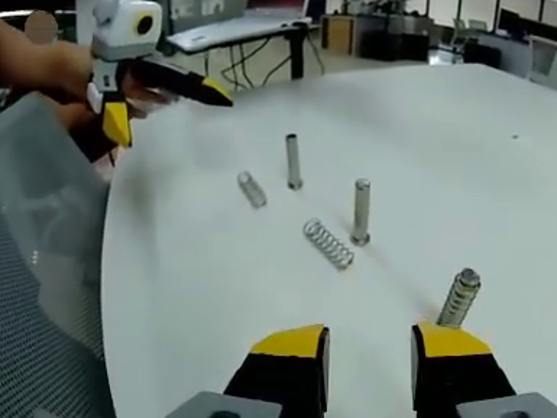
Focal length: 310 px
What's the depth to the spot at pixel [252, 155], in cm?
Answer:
40.5 centimeters
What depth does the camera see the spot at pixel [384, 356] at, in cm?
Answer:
16.9 centimeters
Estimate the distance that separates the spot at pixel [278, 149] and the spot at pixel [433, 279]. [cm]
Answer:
27.0 centimeters
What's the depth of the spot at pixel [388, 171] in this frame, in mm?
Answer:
338 millimeters
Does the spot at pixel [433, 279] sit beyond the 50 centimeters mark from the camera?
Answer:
nope
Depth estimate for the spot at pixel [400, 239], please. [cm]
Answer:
25.0 centimeters
